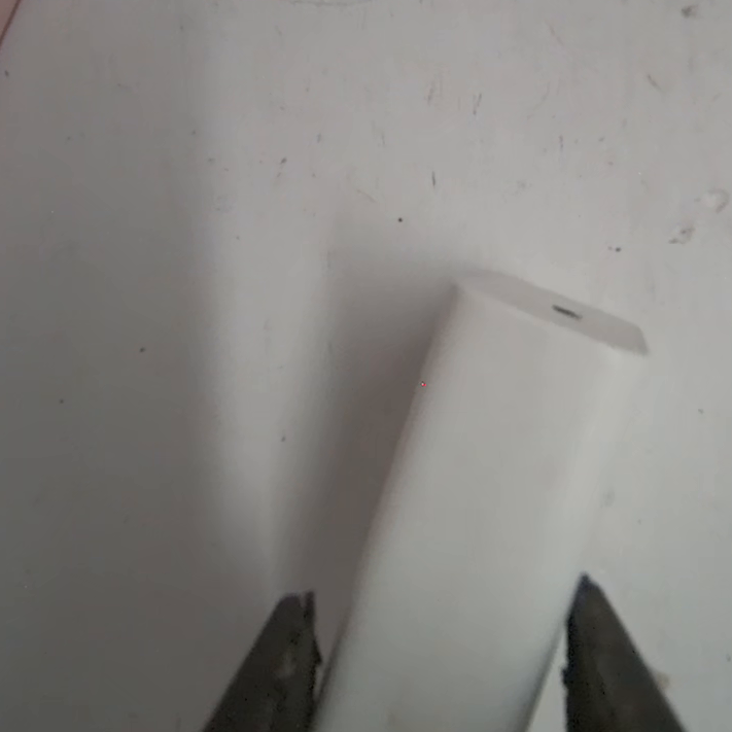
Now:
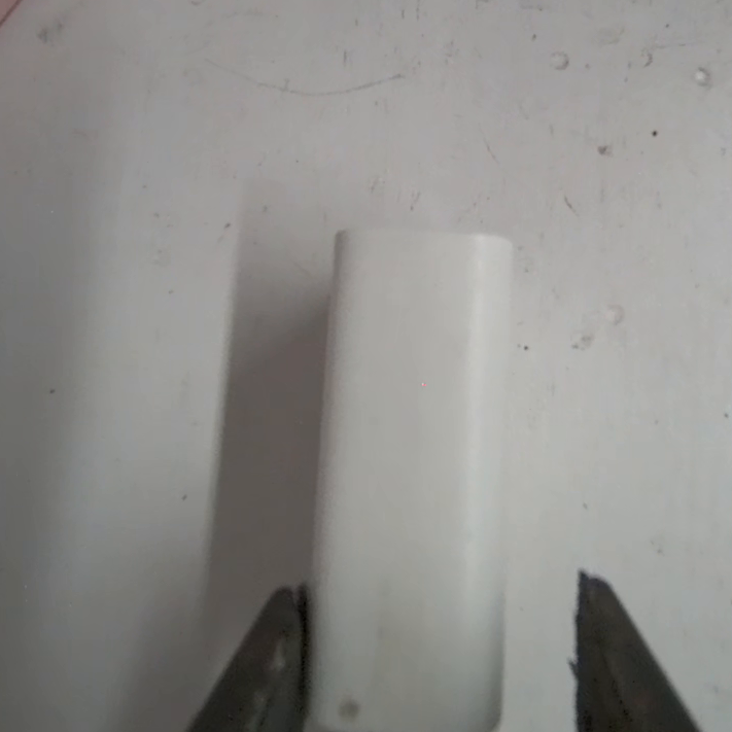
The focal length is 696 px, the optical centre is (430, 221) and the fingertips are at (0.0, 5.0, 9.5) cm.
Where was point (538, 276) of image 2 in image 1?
[624, 168]
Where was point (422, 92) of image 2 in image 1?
out of view
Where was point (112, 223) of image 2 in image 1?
[170, 176]
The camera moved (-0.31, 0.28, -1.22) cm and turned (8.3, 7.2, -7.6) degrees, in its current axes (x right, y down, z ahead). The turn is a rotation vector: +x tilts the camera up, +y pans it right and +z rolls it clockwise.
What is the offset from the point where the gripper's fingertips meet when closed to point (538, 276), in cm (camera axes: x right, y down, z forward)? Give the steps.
In image 1: (624, 168)
Lens distortion: small, but non-square pixels can throw off triangulation
Depth ≈ 13.8 cm
Right of the camera = (x − centre x) × depth ÷ focal length = (538 − 430) × 13.8 ÷ 696 = 2.1 cm
Down from the camera = (y − centre y) × depth ÷ focal length = (276 − 221) × 13.8 ÷ 696 = 1.1 cm
Offset = (right, down, depth) − fingertips = (2.1, 1.1, 13.8) − (0.0, 5.0, 9.5) = (2.1, -3.9, 4.3) cm
Would closing now pinch that exact spot? no
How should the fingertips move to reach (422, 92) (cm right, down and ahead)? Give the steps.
In image 1: out of view, so can't triangulate
Depth ≈ 14.7 cm
Right of the camera = (x − centre x) × depth ÷ focal length = (422 − 430) × 14.7 ÷ 696 = -0.2 cm
Down from the camera = (y − centre y) × depth ÷ focal length = (92 − 221) × 14.7 ÷ 696 = -2.7 cm
Offset = (right, down, depth) − fingertips = (-0.2, -2.7, 14.7) − (0.0, 5.0, 9.5) = (-0.2, -7.7, 5.2) cm
Would closing now pinch that exact spot? no
